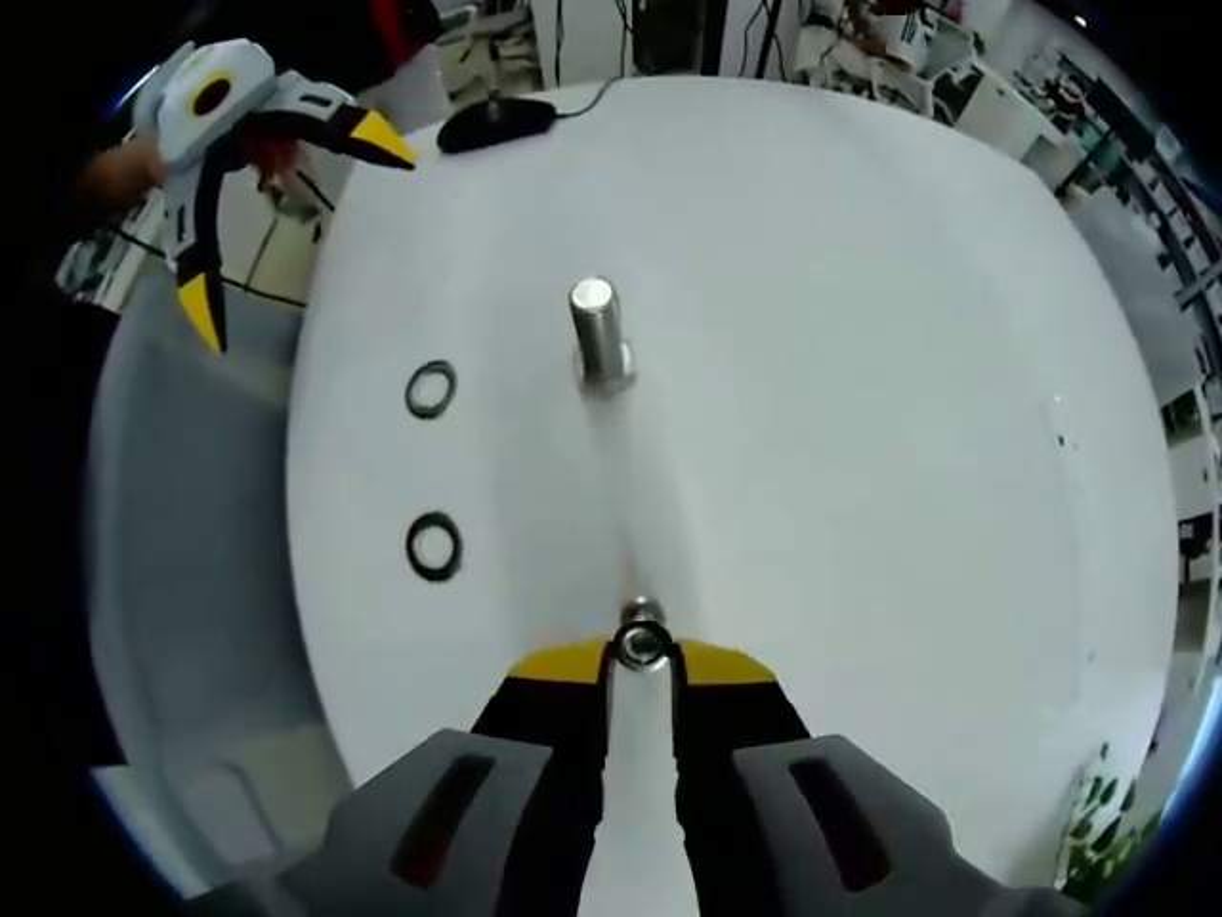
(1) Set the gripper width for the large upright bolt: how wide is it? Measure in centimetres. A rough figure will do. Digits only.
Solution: 2
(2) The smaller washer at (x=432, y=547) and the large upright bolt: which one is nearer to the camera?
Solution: large upright bolt
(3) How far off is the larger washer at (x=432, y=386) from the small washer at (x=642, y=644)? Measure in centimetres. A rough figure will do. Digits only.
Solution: 18
